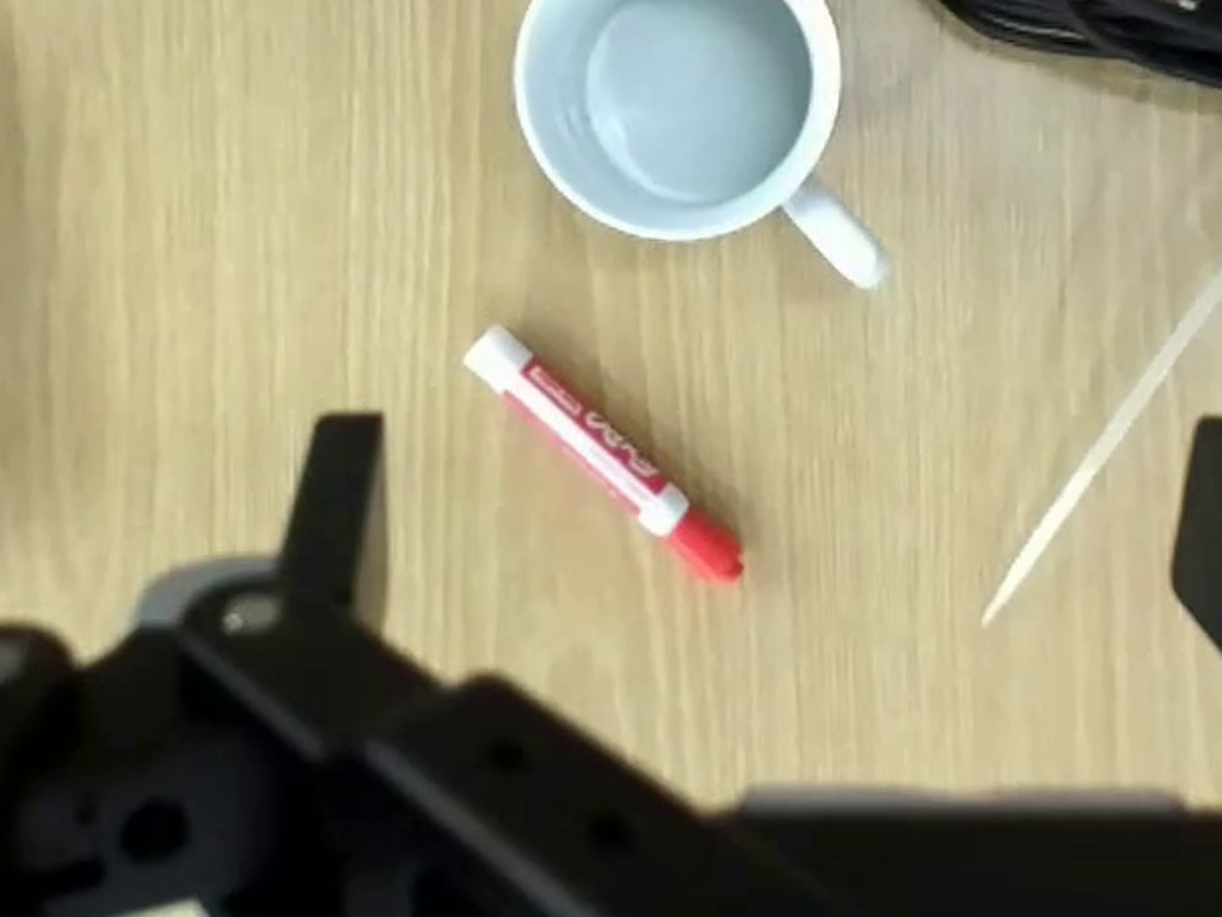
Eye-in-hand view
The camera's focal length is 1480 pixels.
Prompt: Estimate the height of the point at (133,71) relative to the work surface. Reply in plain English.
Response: Measured up from the work surface, the point at (133,71) is at 0.0 cm.

